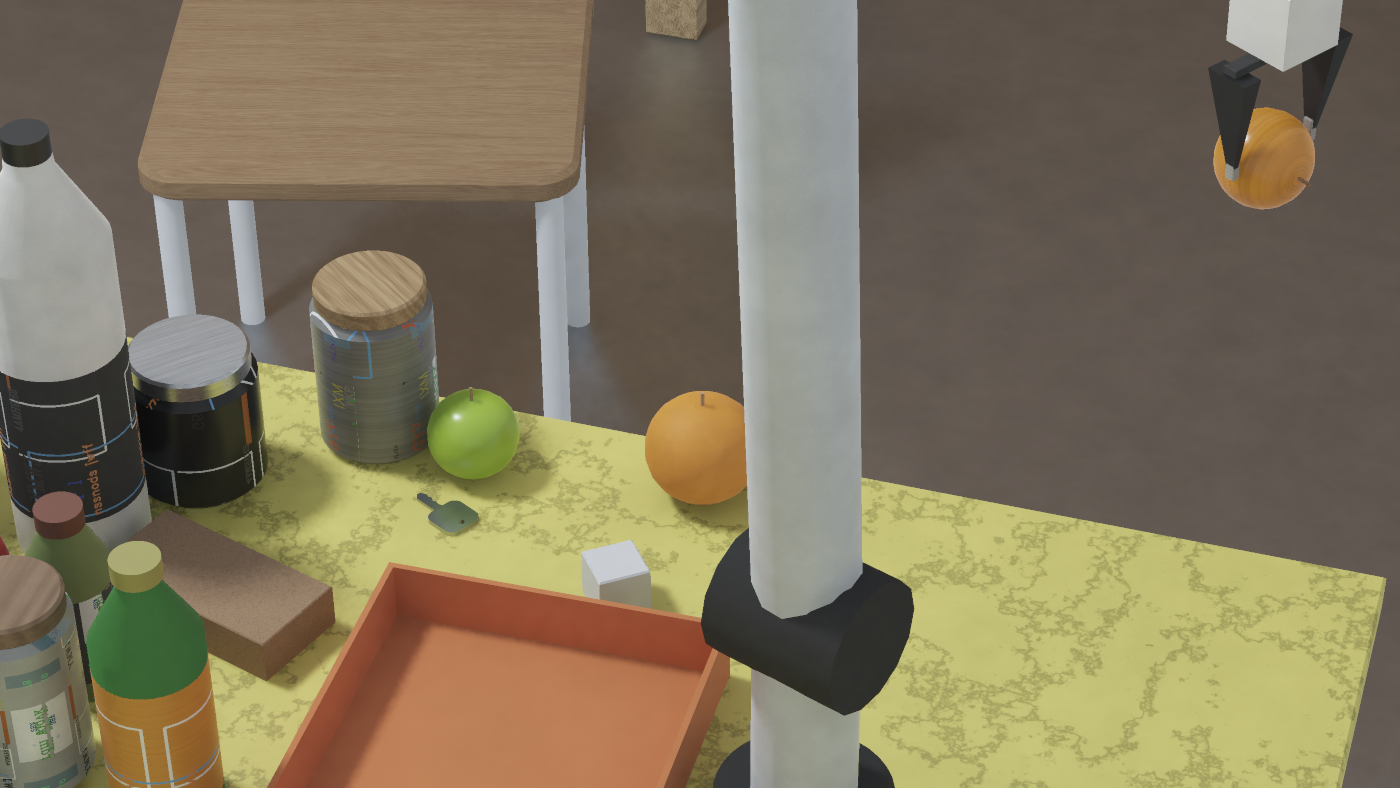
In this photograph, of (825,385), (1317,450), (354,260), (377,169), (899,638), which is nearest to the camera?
(825,385)

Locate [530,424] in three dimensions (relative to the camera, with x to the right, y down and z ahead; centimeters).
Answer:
(-11.7, 2.1, 223.0)

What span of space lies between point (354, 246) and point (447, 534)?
5.924ft

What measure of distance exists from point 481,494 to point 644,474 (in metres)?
0.111

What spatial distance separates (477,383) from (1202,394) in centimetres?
82.1

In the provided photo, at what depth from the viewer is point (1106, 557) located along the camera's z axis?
6.939 ft

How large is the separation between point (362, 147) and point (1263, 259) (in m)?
1.200

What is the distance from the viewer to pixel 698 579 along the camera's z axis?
2099mm

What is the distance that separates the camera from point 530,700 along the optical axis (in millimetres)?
2004

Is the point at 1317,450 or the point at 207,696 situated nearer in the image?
the point at 207,696

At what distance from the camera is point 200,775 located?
1.895 metres

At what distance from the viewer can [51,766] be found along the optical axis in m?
1.919

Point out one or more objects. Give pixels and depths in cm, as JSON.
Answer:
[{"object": "key", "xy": [449, 515], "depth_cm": 214.7}, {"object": "block", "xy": [616, 575], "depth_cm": 204.9}]

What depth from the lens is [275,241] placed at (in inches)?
153.99

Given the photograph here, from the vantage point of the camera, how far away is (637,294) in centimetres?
382.1

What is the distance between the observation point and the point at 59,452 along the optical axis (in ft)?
6.716

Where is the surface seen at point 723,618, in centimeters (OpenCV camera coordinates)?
(1.3, 12.5, 180.1)

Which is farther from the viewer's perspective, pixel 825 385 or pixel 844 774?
pixel 844 774
